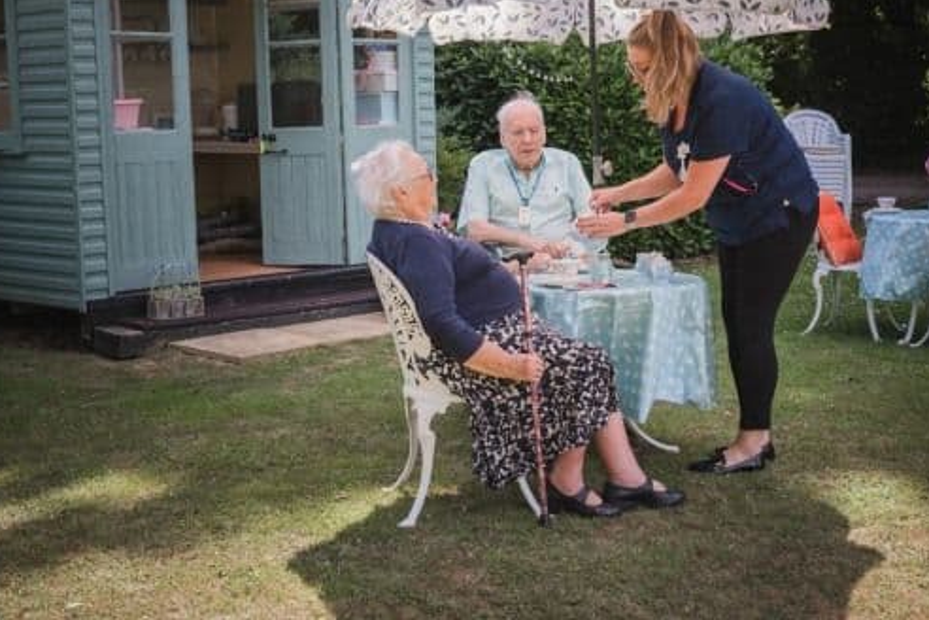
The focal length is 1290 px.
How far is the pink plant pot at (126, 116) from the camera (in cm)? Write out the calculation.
Edge pixels: (127, 98), (127, 130)
Actual size ≈ 18.5 cm
Apparent size = 130 - 98 = 32 px
Distance from the camera = focal length * actual size / apparent size = 1290 * 18.5 / 32 = 745.8 cm
